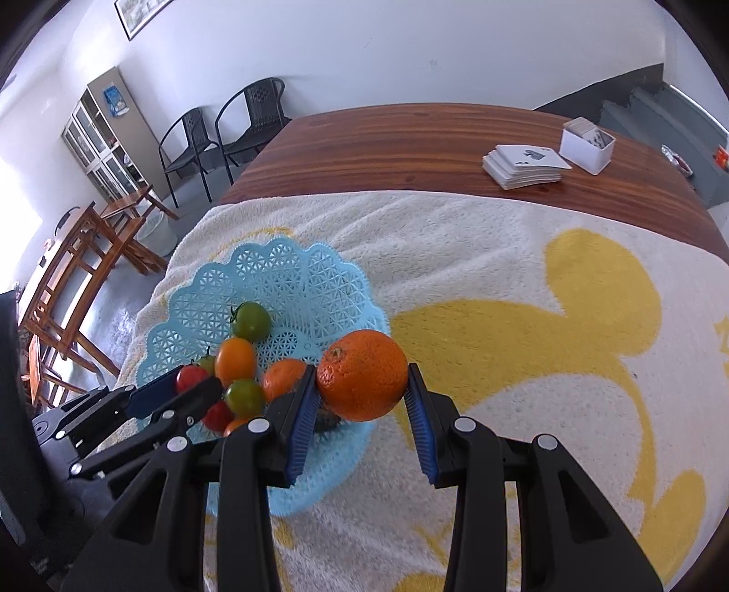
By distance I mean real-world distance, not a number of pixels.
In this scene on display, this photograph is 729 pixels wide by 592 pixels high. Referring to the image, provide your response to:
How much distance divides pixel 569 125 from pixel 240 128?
91.60 inches

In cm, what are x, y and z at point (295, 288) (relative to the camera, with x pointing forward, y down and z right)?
(23.3, -1.0, -5.6)

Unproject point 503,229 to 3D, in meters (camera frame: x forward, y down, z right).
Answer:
(0.249, -0.070, 0.141)

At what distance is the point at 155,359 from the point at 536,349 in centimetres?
31.8

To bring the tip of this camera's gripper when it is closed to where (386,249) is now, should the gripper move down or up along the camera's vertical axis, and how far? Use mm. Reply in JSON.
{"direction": "up", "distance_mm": 82}

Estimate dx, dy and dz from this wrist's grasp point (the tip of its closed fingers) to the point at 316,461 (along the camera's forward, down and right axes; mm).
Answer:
(24, 65, -29)

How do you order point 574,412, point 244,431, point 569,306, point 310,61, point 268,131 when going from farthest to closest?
point 268,131, point 310,61, point 569,306, point 574,412, point 244,431

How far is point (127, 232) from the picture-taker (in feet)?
4.206

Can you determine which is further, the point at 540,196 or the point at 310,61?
the point at 310,61

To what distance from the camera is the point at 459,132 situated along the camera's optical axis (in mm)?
384

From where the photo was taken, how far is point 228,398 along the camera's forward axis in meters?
0.172

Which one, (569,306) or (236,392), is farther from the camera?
(569,306)

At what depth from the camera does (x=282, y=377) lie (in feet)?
0.571

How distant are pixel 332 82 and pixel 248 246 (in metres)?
1.821

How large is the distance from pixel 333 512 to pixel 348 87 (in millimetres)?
1990

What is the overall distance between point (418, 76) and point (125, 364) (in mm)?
1859

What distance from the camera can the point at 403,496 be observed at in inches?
5.84

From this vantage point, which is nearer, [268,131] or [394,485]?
[394,485]

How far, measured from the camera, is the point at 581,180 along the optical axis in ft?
0.913

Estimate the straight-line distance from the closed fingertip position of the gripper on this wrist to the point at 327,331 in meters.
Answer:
0.094

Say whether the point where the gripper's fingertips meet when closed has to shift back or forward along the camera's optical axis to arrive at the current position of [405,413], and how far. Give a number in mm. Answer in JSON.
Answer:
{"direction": "forward", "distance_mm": 52}

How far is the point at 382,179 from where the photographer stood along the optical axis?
13.37 inches

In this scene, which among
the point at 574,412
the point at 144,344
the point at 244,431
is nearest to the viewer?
the point at 244,431

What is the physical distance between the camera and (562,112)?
1.089 meters

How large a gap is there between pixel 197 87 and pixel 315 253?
2.574 meters

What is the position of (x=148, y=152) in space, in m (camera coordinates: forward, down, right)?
(2.090, -1.628, -2.355)

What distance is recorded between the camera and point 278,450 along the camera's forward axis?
0.226 feet
